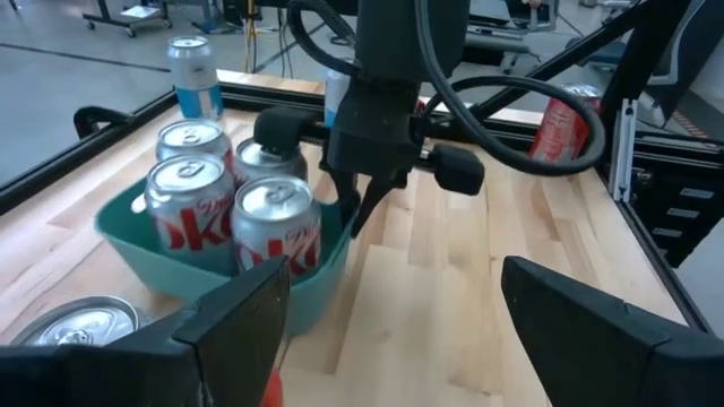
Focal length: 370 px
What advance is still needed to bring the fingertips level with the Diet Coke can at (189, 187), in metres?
0.144 m
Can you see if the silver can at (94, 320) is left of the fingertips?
yes
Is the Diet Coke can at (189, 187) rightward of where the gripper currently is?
no
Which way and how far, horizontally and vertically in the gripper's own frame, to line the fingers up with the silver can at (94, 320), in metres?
left 0.142 m, then down 0.057 m
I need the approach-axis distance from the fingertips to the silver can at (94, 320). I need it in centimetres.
5.1 cm
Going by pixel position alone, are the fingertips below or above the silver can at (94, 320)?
above
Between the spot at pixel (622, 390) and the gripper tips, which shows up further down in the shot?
the spot at pixel (622, 390)
